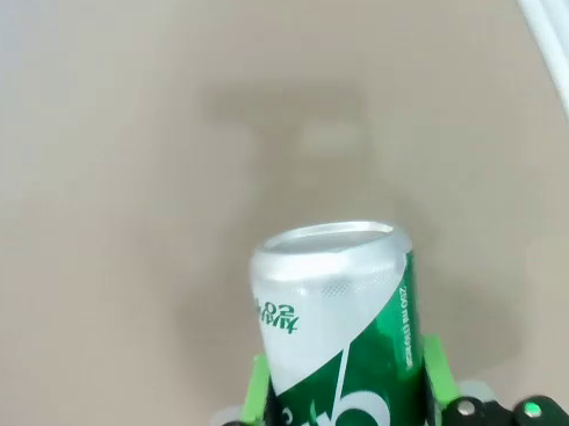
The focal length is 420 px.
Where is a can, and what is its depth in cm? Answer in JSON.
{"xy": [333, 291], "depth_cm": 11.1}
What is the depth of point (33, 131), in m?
0.17
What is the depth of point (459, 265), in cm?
19.6
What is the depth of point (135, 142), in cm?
17.9
